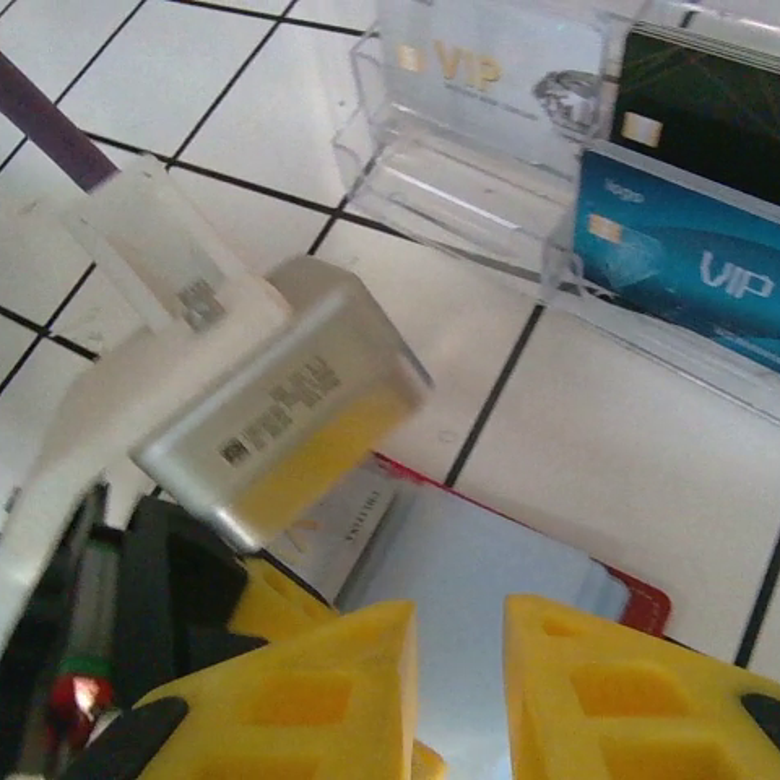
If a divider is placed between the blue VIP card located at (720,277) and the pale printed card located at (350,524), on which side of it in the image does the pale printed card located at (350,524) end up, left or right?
left
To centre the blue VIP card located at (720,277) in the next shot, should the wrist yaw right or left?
right
